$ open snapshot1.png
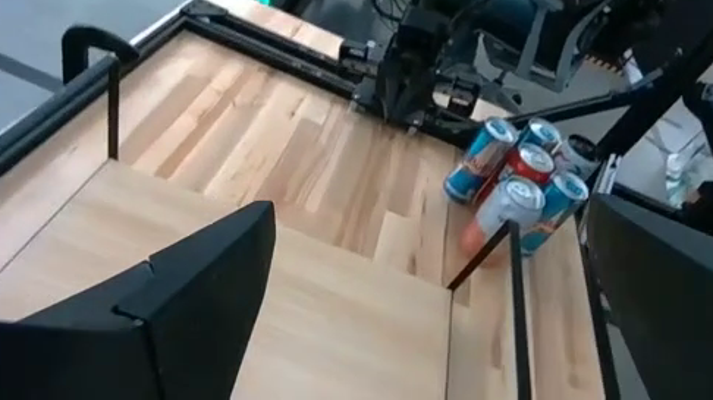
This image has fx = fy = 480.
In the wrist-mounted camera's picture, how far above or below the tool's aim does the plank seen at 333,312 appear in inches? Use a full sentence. In the tool frame, the up-or-down offset from the tool line to the plank seen at 333,312 is 10.6in down.
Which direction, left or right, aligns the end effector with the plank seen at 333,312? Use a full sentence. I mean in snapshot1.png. Measured against the claw, the plank seen at 333,312 lies left.
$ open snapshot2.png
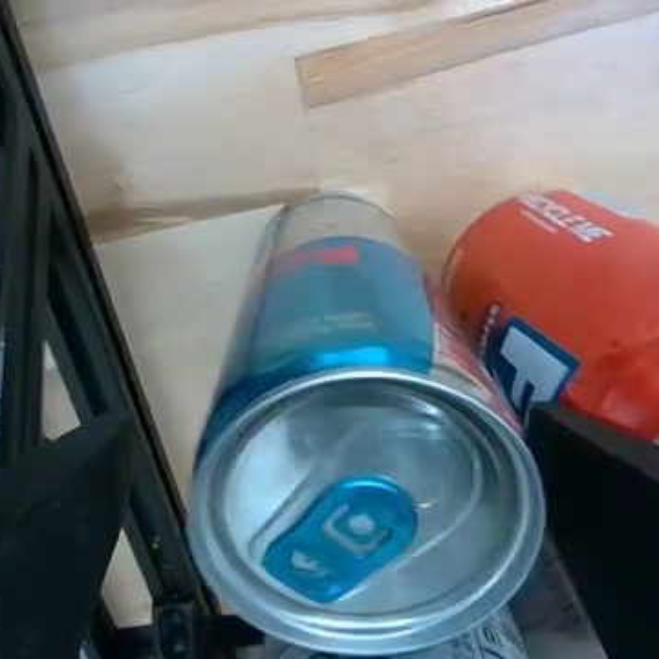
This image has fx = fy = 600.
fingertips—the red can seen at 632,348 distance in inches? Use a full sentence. The distance separating the red can seen at 632,348 from the fingertips is 2.4in.
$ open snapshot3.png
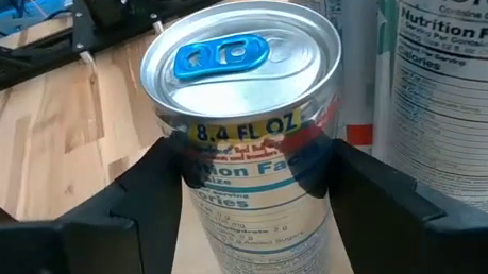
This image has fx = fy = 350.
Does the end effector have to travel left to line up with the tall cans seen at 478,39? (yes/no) No.
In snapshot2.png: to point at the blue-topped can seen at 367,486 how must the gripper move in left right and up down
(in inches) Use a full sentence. Getting the TCP in line with the blue-topped can seen at 367,486 takes 0.2in right and 0.0in down.
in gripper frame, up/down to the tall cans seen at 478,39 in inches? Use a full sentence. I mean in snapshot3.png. The up/down offset of the tall cans seen at 478,39 from the tool axis, in the end effector's frame, is 1.5in up.
